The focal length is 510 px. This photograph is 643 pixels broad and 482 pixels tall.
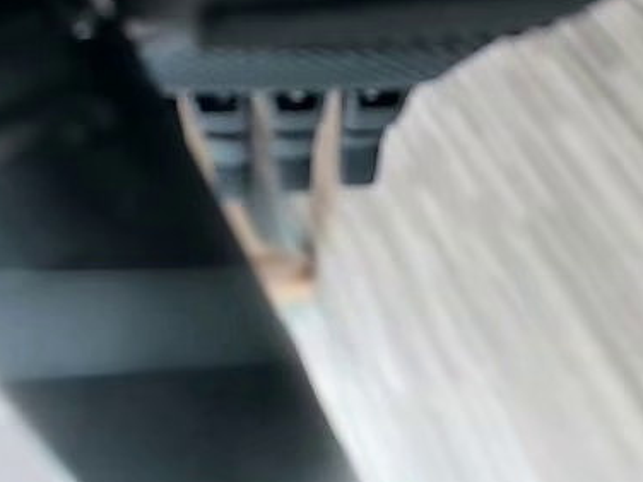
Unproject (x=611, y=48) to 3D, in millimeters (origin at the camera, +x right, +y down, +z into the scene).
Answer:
(406, -271, 727)

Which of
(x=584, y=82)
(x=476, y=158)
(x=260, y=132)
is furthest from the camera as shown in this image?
(x=476, y=158)

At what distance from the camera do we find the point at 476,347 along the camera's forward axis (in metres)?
1.062

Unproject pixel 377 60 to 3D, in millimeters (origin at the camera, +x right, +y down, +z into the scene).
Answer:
(7, -25, 69)

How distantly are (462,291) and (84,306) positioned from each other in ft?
3.476

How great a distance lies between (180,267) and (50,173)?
0.019 metres

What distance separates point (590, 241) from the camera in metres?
0.803

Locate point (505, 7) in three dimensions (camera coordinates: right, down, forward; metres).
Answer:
(0.022, -0.028, 0.061)

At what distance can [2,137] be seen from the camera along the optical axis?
56 mm

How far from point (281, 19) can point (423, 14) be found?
0.017 metres

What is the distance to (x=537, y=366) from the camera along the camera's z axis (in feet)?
3.060

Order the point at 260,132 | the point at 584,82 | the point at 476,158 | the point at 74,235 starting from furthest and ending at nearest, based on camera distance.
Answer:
1. the point at 476,158
2. the point at 584,82
3. the point at 260,132
4. the point at 74,235

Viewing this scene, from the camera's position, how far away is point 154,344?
66mm

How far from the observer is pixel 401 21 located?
0.195 ft

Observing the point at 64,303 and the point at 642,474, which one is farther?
the point at 642,474

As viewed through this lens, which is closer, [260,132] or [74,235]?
[74,235]

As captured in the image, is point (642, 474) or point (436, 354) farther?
point (436, 354)

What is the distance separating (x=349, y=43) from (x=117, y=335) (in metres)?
0.047

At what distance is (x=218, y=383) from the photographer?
70 mm

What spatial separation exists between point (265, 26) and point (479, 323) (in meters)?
1.047

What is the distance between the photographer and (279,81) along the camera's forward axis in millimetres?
76

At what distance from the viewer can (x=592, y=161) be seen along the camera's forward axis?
2.554 ft
